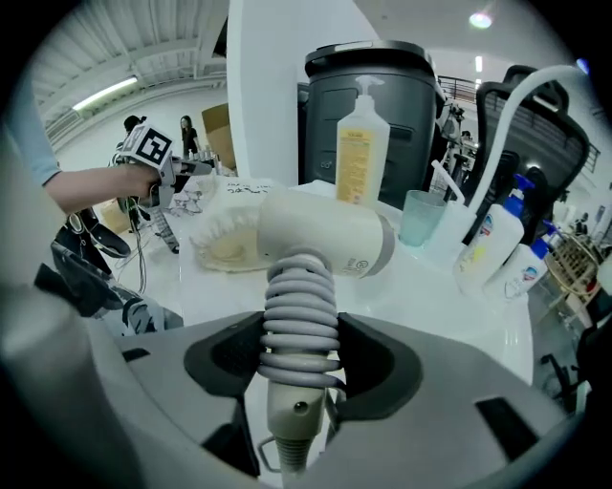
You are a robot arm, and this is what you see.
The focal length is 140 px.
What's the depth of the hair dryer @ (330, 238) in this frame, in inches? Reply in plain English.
Roughly 4.4 inches from the viewpoint.
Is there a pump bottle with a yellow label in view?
Yes, a clear pump bottle with a yellow label is standing on the table.
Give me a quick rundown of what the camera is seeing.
A white table in a bright indoor workspace holds several pump bottles, a teal cup and other items, with the gripper in the foreground. A big dark bin and a mesh-backed chair are behind the table. On the left, someone's arm reaches in beside a device with a black-and-white square marker.
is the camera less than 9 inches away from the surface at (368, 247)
yes
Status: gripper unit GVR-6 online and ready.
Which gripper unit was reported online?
GVR-6
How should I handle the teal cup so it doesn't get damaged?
Grip gently and keep it upright.
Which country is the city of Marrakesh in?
Marrakesh is in Morocco.
